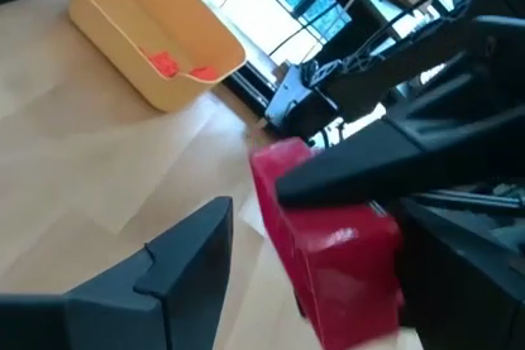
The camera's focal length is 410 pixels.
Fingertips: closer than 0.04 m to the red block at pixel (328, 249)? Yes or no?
yes
